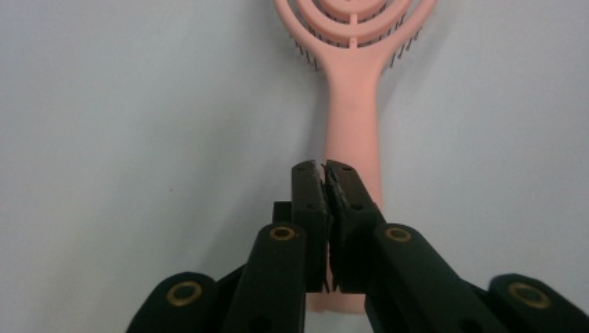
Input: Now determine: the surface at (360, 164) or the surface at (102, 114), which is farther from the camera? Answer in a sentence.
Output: The surface at (102, 114) is deeper.
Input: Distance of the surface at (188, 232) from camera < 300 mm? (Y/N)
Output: Y
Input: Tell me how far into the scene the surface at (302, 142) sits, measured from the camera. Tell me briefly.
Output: Looks like 151 mm.
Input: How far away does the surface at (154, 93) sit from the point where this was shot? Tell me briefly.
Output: Looks like 160 mm.
